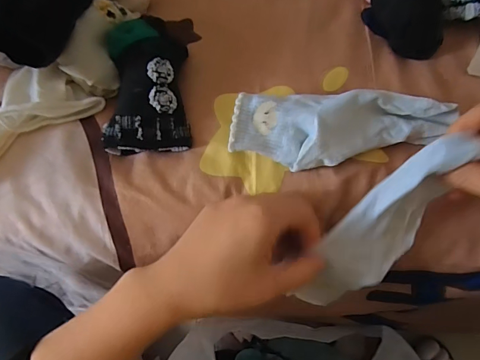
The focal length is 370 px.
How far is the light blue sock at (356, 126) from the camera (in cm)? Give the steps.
Edge pixels: (230, 123), (458, 117)
Actual span ≈ 19.5 cm
Apparent span = sqrt((458 - 230)^2 + (123 - 117)^2) = 228 px
Depth = focal length * actual span / apparent span = 370 * 19.5 / 228 = 31.6 cm
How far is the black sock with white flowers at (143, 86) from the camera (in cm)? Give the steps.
Edge pixels: (151, 15), (146, 151)
Actual span ≈ 12.3 cm
Apparent span = sqrt((151 - 146)^2 + (151 - 15)^2) = 136 px
Depth = focal length * actual span / apparent span = 370 * 12.3 / 136 = 33.5 cm
